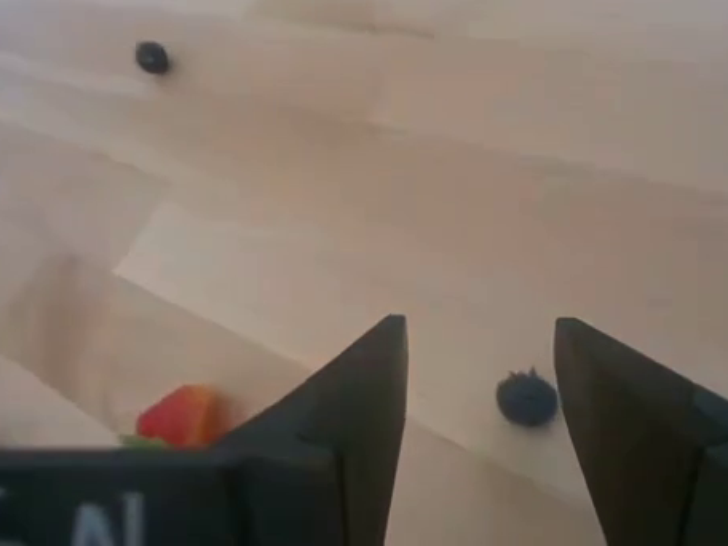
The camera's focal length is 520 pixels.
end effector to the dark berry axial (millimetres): 19
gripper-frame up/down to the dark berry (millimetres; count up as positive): -27
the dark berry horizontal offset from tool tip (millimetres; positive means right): 12
